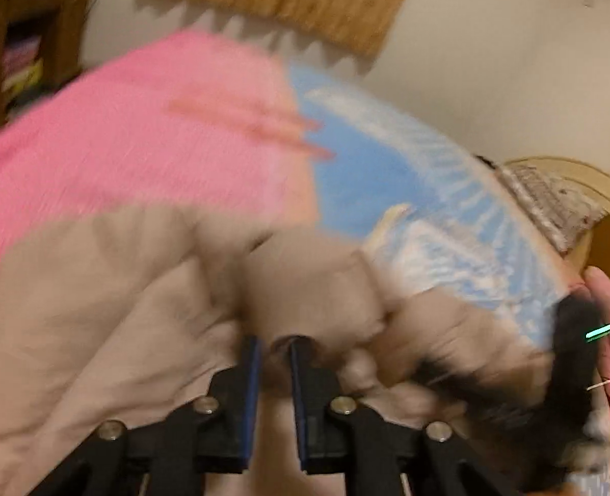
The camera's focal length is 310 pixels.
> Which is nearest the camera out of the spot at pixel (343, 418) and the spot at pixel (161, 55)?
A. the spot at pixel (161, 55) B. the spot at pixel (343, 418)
B. the spot at pixel (343, 418)
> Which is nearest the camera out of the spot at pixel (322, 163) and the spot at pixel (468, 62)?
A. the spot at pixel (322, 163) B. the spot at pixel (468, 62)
A. the spot at pixel (322, 163)
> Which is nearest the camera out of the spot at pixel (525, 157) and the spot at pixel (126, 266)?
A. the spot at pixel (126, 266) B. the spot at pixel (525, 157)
A. the spot at pixel (126, 266)
